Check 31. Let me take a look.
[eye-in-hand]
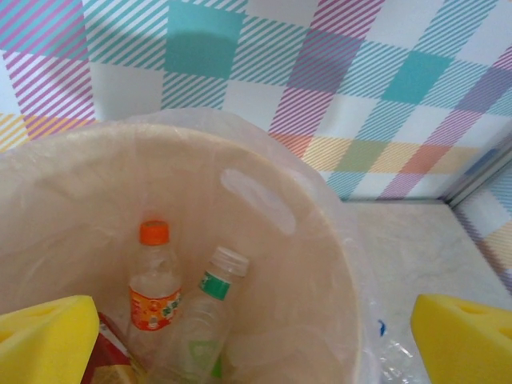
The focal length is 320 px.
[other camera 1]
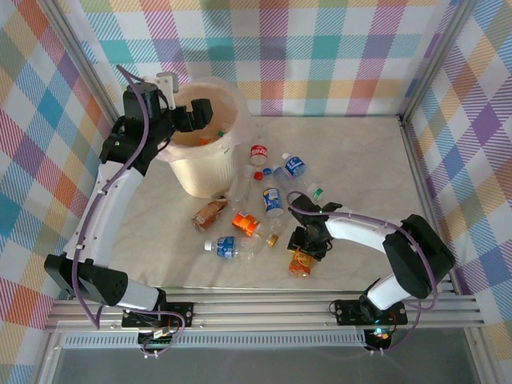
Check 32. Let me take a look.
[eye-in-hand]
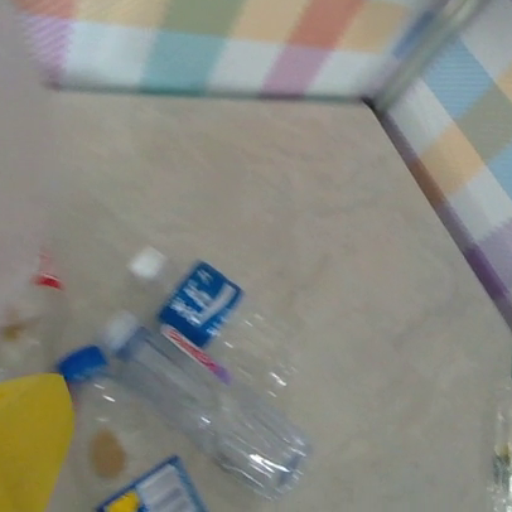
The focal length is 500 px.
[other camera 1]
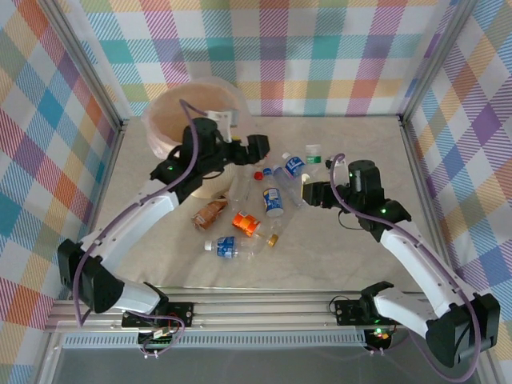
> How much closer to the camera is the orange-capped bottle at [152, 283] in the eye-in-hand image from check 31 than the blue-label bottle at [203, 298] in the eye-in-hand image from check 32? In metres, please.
0.054
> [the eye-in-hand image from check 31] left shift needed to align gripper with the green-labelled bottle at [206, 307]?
Yes
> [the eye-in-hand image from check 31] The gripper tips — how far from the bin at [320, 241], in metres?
0.163
